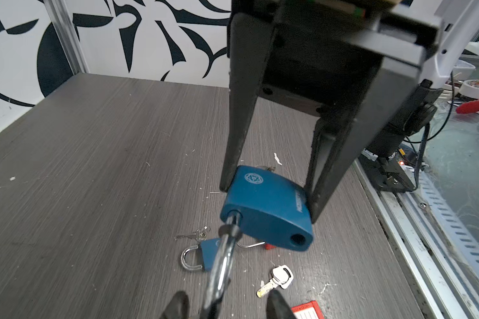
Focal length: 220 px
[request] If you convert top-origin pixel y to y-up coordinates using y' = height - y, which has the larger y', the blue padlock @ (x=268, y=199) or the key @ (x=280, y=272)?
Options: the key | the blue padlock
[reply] the blue padlock
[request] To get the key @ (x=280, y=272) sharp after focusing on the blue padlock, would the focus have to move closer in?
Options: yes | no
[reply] no
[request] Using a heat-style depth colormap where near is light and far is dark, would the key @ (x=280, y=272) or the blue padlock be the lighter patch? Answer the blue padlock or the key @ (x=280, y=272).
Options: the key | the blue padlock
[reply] the blue padlock
